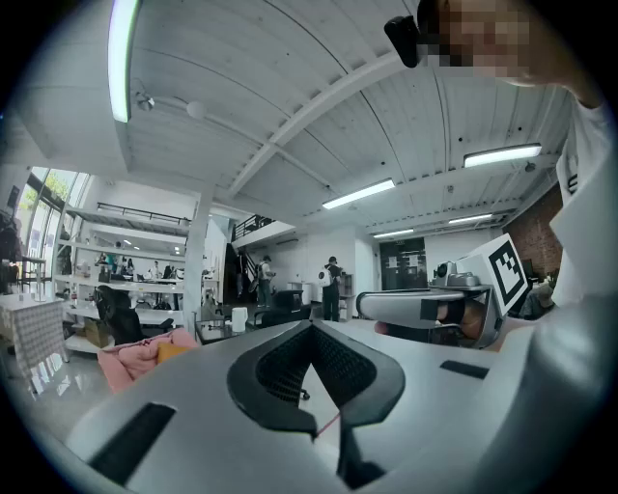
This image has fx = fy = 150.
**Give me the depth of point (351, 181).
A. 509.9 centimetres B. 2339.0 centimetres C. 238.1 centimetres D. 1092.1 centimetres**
C

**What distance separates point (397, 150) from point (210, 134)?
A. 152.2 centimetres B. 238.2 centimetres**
B

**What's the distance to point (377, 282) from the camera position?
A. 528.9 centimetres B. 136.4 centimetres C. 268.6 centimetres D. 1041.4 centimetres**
A

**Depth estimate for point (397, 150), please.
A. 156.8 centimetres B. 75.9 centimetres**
A

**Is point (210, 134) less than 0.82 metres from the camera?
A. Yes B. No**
B

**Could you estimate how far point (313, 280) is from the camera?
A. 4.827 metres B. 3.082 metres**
A

